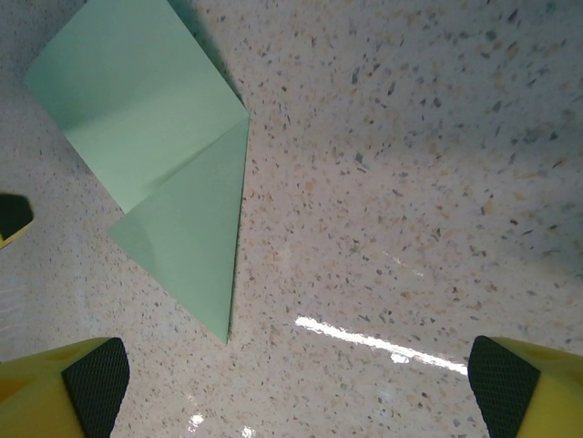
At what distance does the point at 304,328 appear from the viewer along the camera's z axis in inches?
6.91

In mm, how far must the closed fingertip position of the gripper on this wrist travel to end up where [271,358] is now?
107

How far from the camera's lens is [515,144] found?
0.113 metres

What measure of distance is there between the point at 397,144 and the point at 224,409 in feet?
0.626

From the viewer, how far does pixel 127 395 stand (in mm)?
299

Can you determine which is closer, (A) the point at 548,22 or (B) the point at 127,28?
(A) the point at 548,22

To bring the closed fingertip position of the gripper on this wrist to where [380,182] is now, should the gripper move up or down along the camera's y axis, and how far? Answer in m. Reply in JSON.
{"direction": "up", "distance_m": 0.051}

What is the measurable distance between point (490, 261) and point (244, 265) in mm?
118

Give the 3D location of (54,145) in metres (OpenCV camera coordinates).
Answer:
(-0.208, -0.067, 0.307)

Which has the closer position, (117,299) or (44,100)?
(44,100)

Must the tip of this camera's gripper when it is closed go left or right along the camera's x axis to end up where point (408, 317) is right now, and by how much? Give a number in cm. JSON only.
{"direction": "right", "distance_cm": 4.5}

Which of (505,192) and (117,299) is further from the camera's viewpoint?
(117,299)

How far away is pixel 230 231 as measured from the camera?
0.636 feet

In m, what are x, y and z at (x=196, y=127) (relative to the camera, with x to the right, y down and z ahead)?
(-0.051, -0.050, 0.188)

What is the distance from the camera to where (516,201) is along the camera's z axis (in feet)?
0.379

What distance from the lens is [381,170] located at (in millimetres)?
141

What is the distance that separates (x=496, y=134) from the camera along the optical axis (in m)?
0.116

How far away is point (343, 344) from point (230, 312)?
73mm

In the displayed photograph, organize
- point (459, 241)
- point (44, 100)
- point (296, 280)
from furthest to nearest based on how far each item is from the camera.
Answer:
point (44, 100)
point (296, 280)
point (459, 241)

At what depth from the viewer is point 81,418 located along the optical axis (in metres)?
0.075

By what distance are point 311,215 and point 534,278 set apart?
8.8cm

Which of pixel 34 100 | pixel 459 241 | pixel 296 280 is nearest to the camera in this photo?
pixel 459 241

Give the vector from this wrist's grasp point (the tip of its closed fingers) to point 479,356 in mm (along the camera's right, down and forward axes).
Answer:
(45, -1, -4)

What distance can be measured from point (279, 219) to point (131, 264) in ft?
0.481

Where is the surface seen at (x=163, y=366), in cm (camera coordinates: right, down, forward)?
(-9.4, 10.5, 25.8)

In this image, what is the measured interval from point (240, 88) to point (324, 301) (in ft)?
0.364

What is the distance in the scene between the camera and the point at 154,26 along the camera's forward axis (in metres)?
0.178
